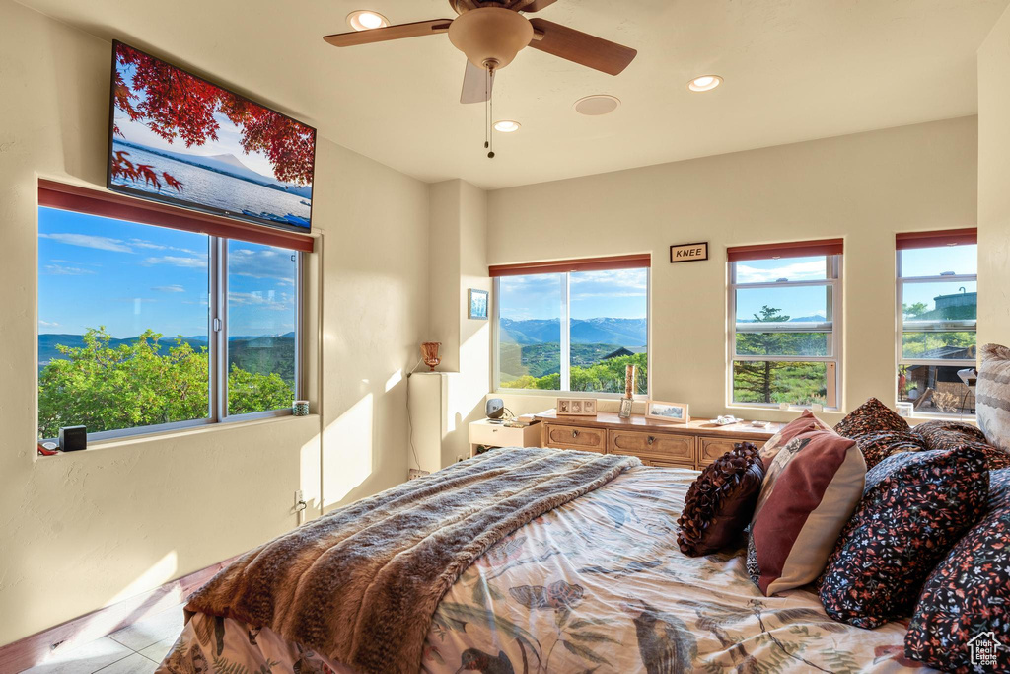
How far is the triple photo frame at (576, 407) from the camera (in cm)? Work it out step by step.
Opposite edges: (556, 406), (596, 407)
Physical span ≈ 31.4 cm
Span in pixels = √((596 − 556)² + (407 − 406)²) = 40 px
Focal length ≈ 520 px
Distance from the camera = focal length × physical span / span in pixels = 520 × 31.4 / 40 = 408.2 cm
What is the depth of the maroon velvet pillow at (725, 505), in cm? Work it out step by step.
Opposite edges: (743, 441), (697, 556)
Physical span ≈ 35.6 cm
Span in pixels = √((743 − 697)² + (556 − 441)²) = 124 px
Distance from the camera = focal length × physical span / span in pixels = 520 × 35.6 / 124 = 149.3 cm
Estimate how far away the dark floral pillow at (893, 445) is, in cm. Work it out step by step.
Opposite edges: (863, 457), (922, 437)
Physical span ≈ 18.3 cm
Span in pixels = √((922 − 863)² + (457 − 437)²) = 62 px
Distance from the camera = focal length × physical span / span in pixels = 520 × 18.3 / 62 = 153.5 cm
